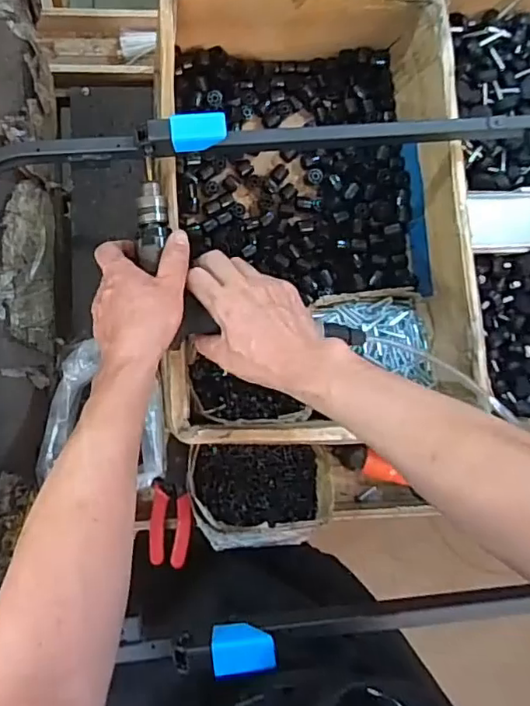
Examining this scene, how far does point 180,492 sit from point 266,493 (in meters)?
0.112

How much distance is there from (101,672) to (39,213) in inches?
16.30

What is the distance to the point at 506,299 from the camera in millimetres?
828

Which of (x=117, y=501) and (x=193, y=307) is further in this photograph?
(x=193, y=307)

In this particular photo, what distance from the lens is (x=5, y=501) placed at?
546 millimetres

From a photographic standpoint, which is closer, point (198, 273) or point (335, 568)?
point (198, 273)

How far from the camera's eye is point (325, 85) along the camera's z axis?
0.795m

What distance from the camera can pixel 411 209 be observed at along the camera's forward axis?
777 mm

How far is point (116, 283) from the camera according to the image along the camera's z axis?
50.5cm

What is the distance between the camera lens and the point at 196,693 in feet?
1.893

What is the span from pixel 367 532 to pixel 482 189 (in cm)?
92.1

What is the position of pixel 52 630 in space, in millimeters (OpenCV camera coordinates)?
(-142, 178, 379)

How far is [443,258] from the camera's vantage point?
71.2cm

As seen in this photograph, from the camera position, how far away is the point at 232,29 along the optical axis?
2.297 ft

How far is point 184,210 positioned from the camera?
75.5 centimetres

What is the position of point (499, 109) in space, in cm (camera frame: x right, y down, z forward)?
(31.9, -35.0, 83.4)

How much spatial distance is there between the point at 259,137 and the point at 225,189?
0.088m

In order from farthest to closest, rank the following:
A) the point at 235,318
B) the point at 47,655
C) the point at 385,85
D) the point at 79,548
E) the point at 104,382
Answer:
the point at 385,85 > the point at 235,318 > the point at 104,382 > the point at 79,548 > the point at 47,655

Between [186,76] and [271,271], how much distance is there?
291 mm

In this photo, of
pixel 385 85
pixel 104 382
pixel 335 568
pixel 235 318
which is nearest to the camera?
pixel 104 382

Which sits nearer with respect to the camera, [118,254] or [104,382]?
[104,382]

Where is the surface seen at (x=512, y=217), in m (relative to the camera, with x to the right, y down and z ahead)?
(0.319, -0.189, 0.814)

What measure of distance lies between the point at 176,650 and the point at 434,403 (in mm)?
307
